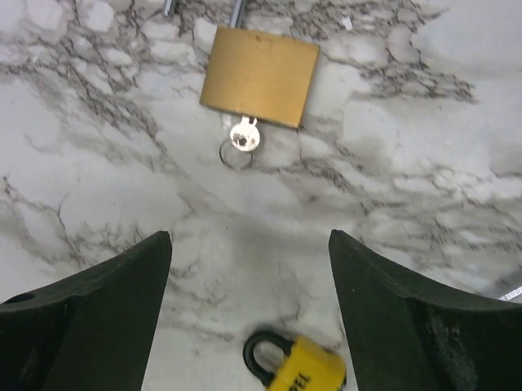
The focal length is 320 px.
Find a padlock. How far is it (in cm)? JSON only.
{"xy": [311, 368], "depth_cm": 19.8}
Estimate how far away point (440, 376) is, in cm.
6.2
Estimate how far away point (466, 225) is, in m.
0.198
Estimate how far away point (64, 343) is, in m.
0.070
